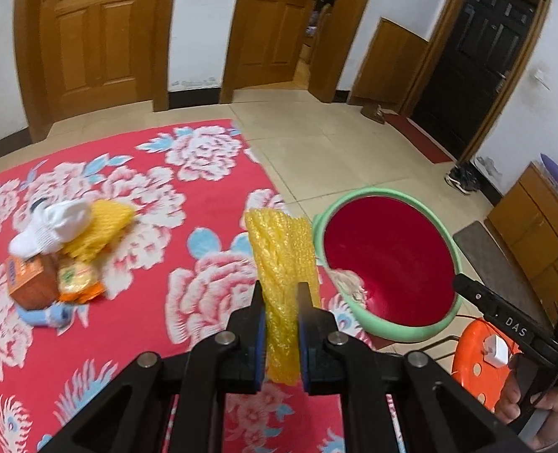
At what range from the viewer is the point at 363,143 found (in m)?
1.633

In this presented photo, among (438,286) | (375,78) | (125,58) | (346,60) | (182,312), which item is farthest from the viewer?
(375,78)

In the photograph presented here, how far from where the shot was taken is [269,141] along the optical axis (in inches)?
54.84

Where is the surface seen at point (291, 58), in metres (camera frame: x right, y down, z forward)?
(0.104, -1.483, 1.926)

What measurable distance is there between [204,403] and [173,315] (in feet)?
0.554

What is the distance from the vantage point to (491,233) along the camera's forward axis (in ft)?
4.413

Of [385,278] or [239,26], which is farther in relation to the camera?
[239,26]

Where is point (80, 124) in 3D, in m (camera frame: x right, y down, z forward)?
(-1.276, -0.643, 1.185)

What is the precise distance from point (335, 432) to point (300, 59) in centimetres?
328.8

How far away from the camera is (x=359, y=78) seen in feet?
6.138

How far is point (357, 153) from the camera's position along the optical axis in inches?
60.00

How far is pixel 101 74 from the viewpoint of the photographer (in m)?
1.133

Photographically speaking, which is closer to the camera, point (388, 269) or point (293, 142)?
point (388, 269)

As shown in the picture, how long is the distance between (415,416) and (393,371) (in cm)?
1.9

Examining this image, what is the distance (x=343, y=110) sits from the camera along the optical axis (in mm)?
1945

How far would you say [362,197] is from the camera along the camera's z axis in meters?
0.394

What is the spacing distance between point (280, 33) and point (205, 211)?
2.045 meters
